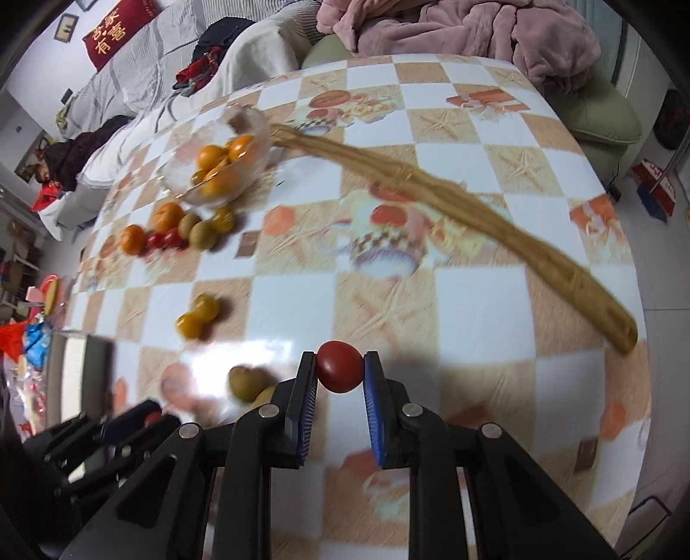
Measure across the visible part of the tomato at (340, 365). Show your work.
Actual size ~ 2.3 cm
Endpoints: (340, 341), (340, 392)
Size in pixels = 392 - 341 = 51 px
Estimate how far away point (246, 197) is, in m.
0.23
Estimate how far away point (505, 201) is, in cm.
16.7
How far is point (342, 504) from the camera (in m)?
0.13
